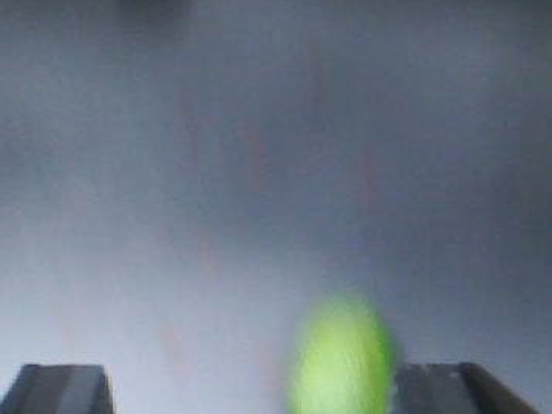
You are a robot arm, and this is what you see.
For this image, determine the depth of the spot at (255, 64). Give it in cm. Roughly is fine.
48 cm
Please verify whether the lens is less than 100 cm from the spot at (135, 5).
yes
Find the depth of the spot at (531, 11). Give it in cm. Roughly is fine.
48 cm
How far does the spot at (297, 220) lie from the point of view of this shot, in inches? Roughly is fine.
17 in
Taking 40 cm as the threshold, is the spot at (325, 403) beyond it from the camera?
no
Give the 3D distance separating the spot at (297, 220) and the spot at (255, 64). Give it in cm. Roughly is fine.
11 cm
